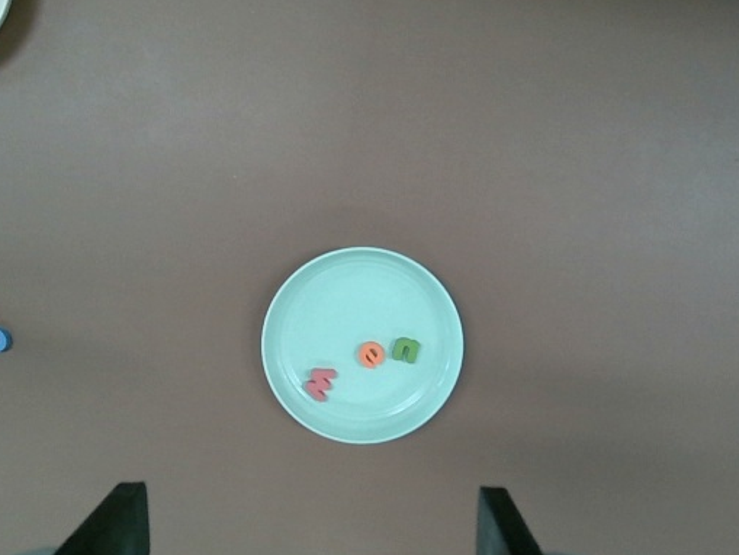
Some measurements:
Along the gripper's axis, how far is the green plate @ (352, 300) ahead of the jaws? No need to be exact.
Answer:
~41 centimetres.
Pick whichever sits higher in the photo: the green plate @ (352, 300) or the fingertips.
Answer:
The green plate @ (352, 300).
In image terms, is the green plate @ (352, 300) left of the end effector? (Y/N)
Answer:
N.
